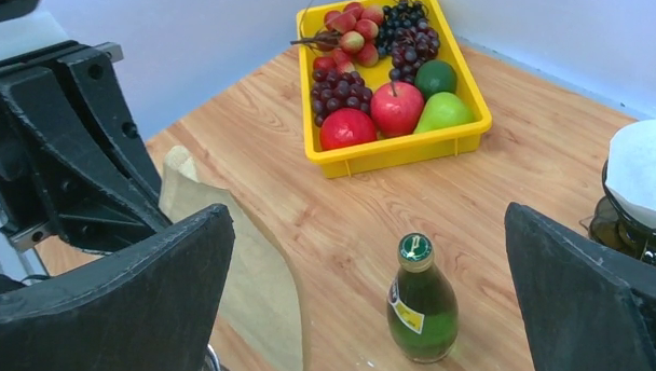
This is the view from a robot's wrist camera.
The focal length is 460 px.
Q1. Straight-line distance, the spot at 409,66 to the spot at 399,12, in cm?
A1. Approximately 14.6 cm

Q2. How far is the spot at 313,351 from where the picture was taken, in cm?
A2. Approximately 50.9 cm

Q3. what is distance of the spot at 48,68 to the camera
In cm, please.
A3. Approximately 22.1 cm

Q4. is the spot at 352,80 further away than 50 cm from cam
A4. Yes

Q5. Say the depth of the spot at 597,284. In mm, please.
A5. Approximately 85 mm

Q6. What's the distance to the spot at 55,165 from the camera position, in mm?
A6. Approximately 241 mm

